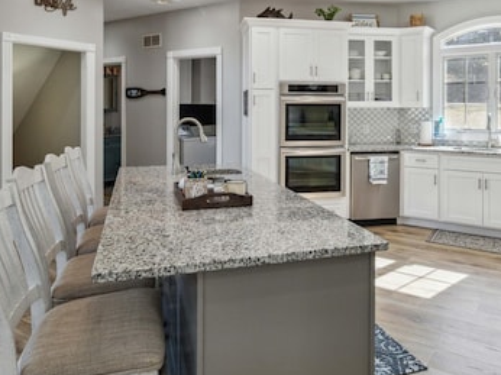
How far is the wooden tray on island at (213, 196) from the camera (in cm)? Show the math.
Opposite edges: (175, 196), (253, 202)
Real size ≈ 34.1 cm
Size in pixels = √((253 - 175)² + (202 - 196)²) = 78 px
Focal length ≈ 450 px
Distance = focal length × real size / size in pixels = 450 × 34.1 / 78 = 196.7 cm
